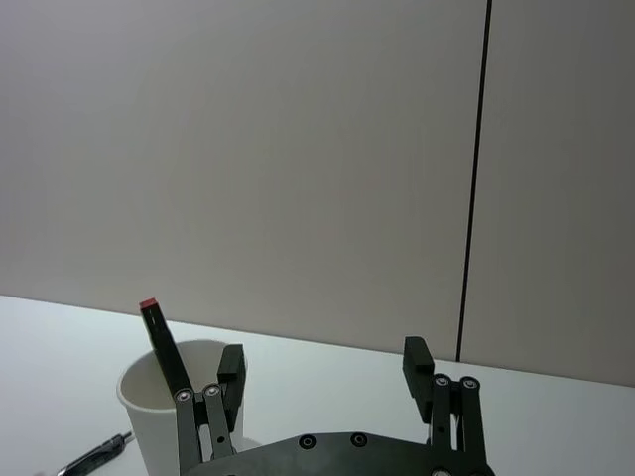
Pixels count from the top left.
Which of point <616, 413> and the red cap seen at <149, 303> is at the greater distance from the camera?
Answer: Point <616, 413>
